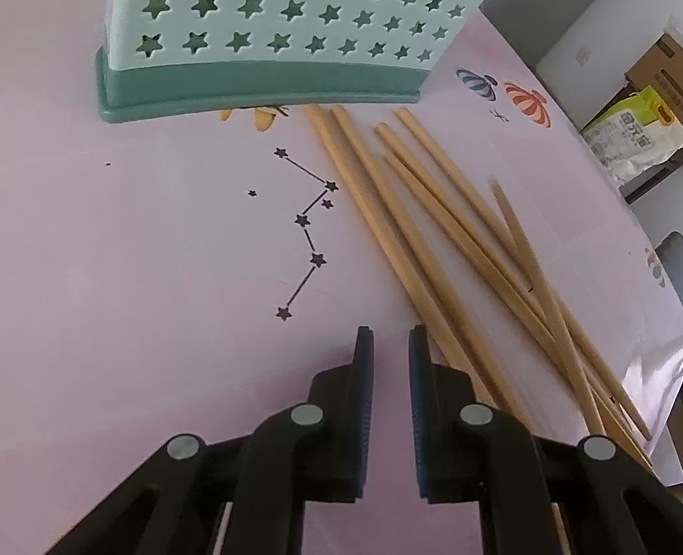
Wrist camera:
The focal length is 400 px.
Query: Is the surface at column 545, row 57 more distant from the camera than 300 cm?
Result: No
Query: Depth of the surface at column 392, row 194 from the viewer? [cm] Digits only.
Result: 17.4
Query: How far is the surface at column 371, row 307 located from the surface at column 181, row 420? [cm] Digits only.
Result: 7.7
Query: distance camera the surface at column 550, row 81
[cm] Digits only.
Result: 183.0
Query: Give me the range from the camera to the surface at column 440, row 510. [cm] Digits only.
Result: 11.4
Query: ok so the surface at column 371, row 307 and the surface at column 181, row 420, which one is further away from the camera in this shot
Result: surface at column 371, row 307
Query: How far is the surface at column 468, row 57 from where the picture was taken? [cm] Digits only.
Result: 32.1
